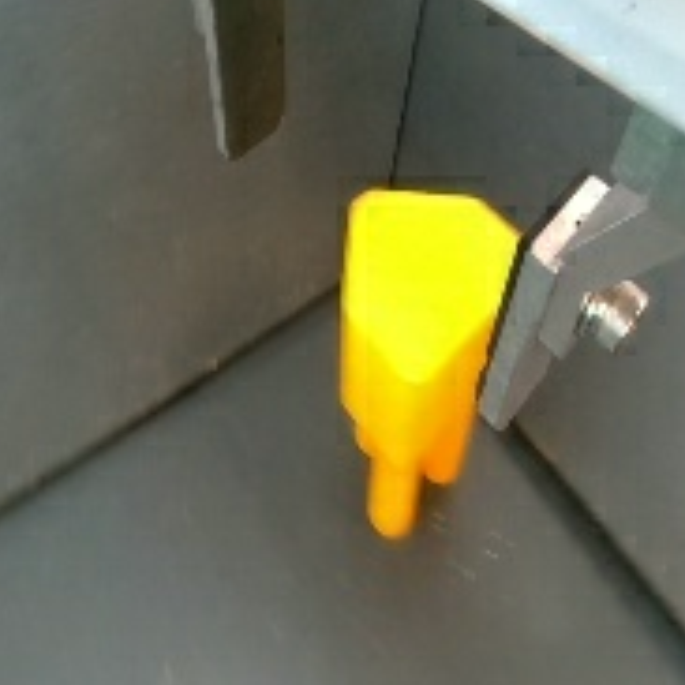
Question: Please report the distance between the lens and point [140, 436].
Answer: ~27.9 cm

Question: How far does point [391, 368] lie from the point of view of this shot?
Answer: ~17.7 cm

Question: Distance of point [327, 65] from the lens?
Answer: ~30.8 cm

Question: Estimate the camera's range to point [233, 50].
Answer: ~14.4 cm

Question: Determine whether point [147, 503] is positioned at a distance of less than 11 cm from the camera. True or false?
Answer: false

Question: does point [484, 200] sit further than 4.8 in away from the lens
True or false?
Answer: true

